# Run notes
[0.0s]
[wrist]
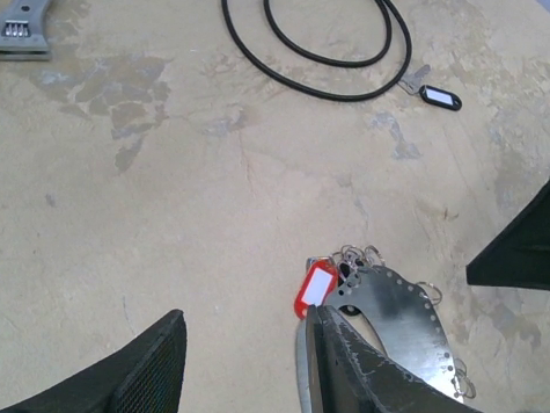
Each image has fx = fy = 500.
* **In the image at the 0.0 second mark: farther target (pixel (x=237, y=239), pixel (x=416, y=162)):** Pixel (x=416, y=162)
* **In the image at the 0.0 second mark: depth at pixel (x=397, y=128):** 46.8 cm
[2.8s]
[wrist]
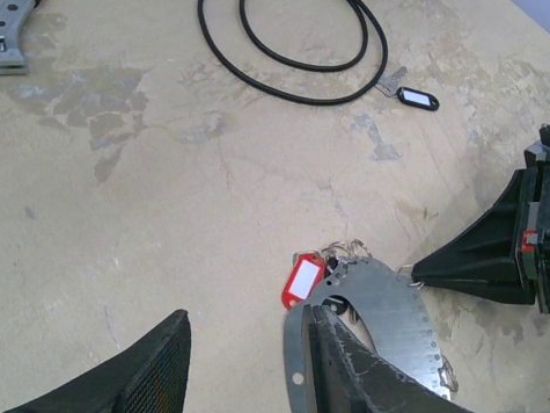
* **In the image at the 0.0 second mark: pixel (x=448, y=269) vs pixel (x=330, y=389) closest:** Pixel (x=330, y=389)
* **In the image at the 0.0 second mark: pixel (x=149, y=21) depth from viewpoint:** 44.6 cm
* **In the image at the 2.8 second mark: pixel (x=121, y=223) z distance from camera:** 36.0 cm
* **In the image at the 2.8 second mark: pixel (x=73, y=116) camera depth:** 39.3 cm
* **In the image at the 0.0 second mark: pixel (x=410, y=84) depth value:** 50.2 cm
